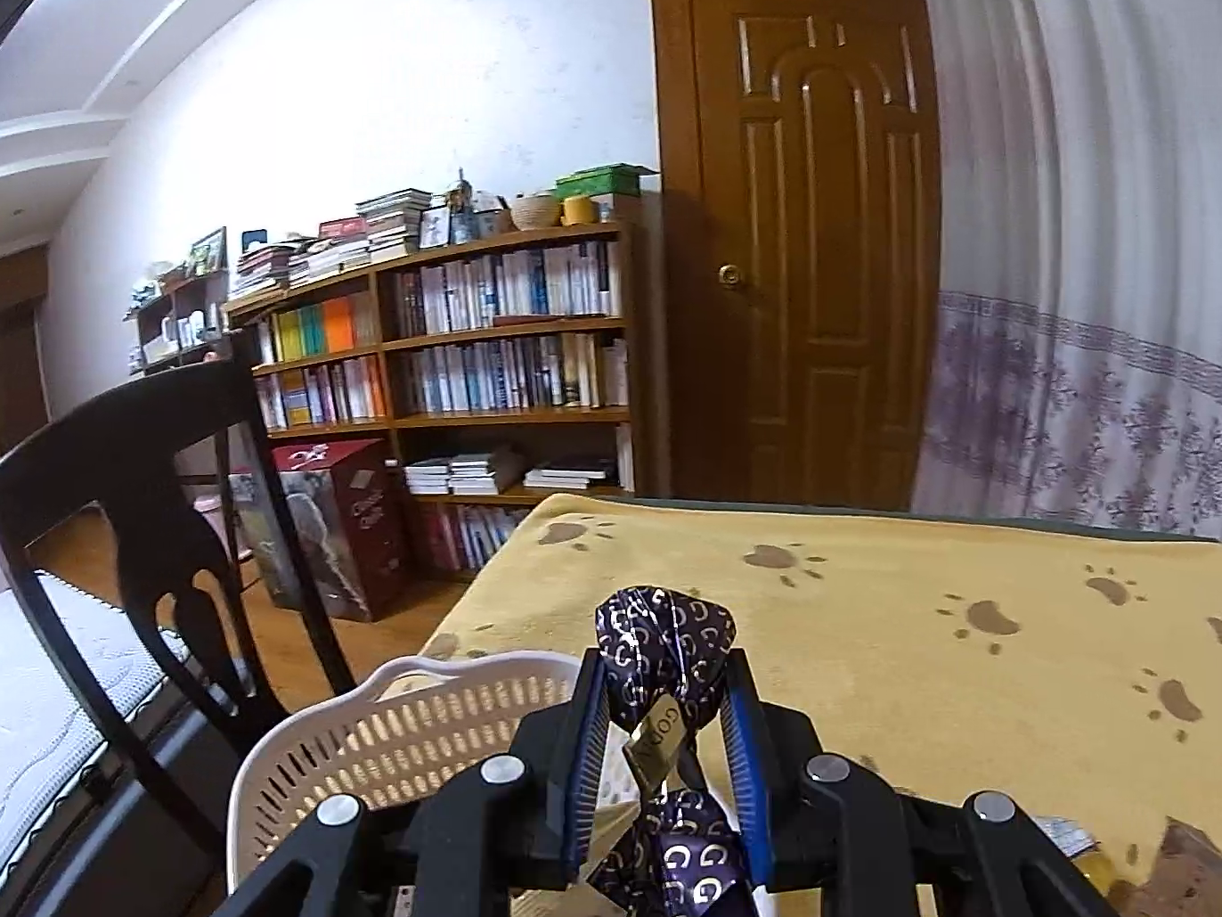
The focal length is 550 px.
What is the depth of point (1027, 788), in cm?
21.5
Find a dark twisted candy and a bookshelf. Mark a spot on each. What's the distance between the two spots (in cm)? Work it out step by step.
Dark twisted candy: at (658, 639), depth ≈ 10.9 cm
Bookshelf: at (396, 341), depth ≈ 148.5 cm
Gap in the image plane ≈ 101.3 cm
Depth gap = 148.5 - 10.9 = 137.6 cm
Distance = sqrt(gap in the image plane^2 + depth gap^2) = sqrt(101.3^2 + 137.6^2) = 170.9 cm
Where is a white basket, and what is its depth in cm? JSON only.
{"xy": [391, 752], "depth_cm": 19.7}
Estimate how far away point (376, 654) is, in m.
1.462
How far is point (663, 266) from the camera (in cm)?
148.4
